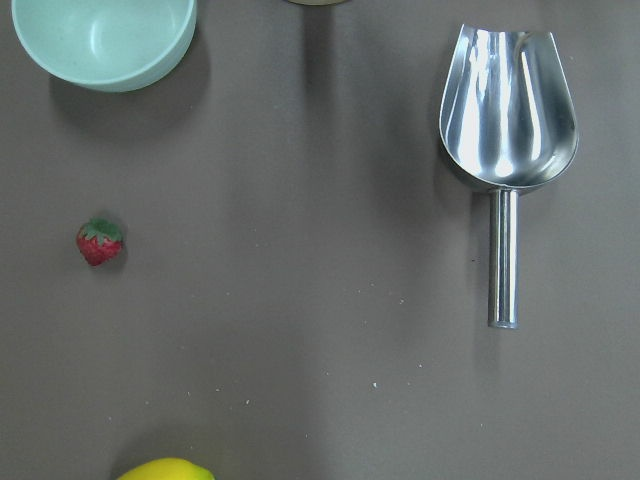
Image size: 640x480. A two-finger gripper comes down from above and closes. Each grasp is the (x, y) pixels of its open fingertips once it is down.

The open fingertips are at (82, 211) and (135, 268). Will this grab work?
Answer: Yes

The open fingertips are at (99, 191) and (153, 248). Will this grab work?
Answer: No

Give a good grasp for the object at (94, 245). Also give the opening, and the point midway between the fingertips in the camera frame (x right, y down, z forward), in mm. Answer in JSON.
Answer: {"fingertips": [[97, 279], [114, 208]], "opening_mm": 57, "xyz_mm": [-168, 4, 361]}

